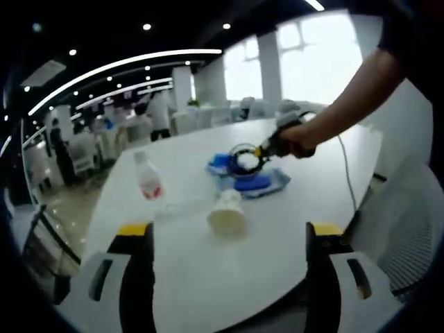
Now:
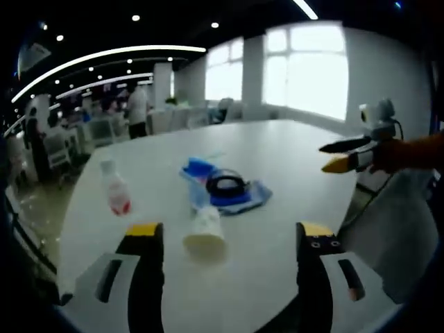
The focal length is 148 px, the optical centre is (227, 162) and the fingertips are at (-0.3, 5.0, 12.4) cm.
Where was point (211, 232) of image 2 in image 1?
[232, 207]
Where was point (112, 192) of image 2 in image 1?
[144, 178]
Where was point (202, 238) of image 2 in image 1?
[224, 214]
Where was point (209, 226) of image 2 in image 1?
[231, 203]
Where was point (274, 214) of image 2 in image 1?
[291, 198]
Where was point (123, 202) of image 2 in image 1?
[153, 187]
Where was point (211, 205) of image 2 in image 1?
[234, 189]
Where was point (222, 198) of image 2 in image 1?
[243, 181]
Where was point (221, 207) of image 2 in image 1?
[243, 191]
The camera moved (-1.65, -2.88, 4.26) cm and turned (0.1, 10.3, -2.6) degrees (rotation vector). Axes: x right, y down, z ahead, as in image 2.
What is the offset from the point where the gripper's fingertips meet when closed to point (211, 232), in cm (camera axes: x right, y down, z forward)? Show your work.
Same point in image 1: (232, 207)
Lens distortion: too large to triangulate
Estimated depth ≈ 22.2 cm
Right of the camera ≈ -2.7 cm
Down from the camera ≈ 11.3 cm
Offset = (right, down, depth) - fingertips = (-2.7, 11.3, 22.2) - (-0.3, 5.0, 12.4) = (-2.4, 6.3, 9.8) cm
Between the fingers? no
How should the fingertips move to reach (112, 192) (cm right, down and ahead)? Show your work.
Same point in image 1: (144, 178)
Lens distortion: too large to triangulate
Estimated depth ≈ 21.0 cm
Right of the camera ≈ -21.5 cm
Down from the camera ≈ 5.6 cm
Offset = (right, down, depth) - fingertips = (-21.5, 5.6, 21.0) - (-0.3, 5.0, 12.4) = (-21.2, 0.6, 8.6) cm
Between the fingers? no
